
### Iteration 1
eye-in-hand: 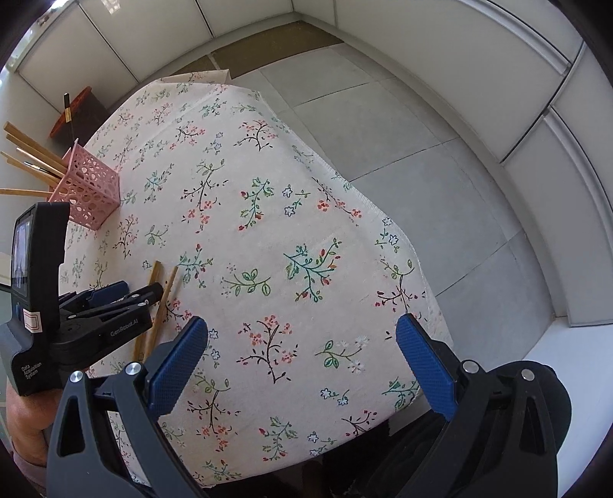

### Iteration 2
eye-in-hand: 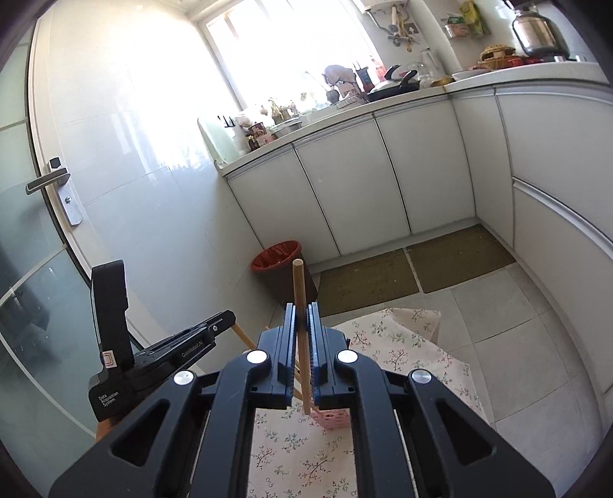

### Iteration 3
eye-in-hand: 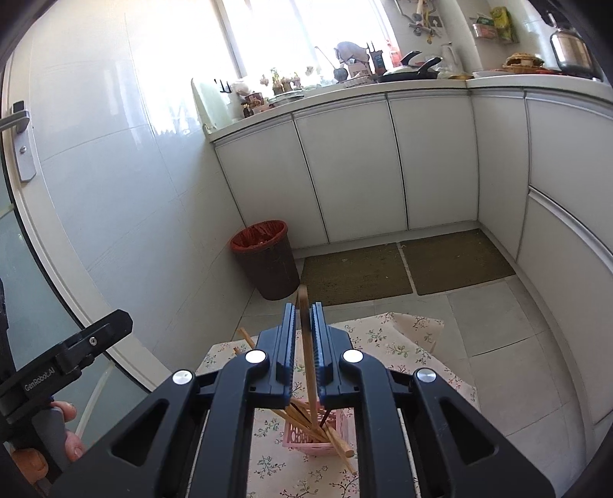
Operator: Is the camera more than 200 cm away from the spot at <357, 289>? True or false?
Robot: False
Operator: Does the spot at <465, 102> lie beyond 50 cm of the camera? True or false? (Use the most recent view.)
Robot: True
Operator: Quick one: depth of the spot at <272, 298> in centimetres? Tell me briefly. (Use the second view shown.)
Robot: The depth of the spot at <272, 298> is 129.9 cm.
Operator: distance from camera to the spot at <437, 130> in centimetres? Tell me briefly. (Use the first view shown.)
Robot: The spot at <437, 130> sits 50.1 cm from the camera.
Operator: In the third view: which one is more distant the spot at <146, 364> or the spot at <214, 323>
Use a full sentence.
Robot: Between the spot at <146, 364> and the spot at <214, 323>, the object deeper in the scene is the spot at <214, 323>.
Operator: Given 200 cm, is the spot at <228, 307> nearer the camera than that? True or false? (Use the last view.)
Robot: True
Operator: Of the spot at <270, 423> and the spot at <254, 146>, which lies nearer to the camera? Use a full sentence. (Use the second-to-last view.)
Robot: From the camera's viewpoint, the closer of the spot at <270, 423> and the spot at <254, 146> is the spot at <270, 423>.
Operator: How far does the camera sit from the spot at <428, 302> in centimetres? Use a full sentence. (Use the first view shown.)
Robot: The range from the camera to the spot at <428, 302> is 17.0 cm.
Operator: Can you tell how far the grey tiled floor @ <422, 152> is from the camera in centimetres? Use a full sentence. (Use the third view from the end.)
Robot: The grey tiled floor @ <422, 152> appears at a camera distance of 49.1 cm.
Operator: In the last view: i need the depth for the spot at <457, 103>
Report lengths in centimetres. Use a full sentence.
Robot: The range from the camera to the spot at <457, 103> is 69.3 cm.
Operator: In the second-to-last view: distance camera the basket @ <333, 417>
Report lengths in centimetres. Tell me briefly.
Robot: From the lens, the basket @ <333, 417> is about 34.4 cm away.
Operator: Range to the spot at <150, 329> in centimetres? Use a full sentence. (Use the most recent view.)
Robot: The distance between the lens and the spot at <150, 329> is 55.6 cm.
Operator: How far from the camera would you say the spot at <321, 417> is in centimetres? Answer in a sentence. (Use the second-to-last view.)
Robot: The distance between the camera and the spot at <321, 417> comes out to 34.6 cm.
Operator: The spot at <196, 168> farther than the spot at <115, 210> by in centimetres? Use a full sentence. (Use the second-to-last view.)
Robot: The offset in depth of the spot at <196, 168> relative to the spot at <115, 210> is 41.4 cm.
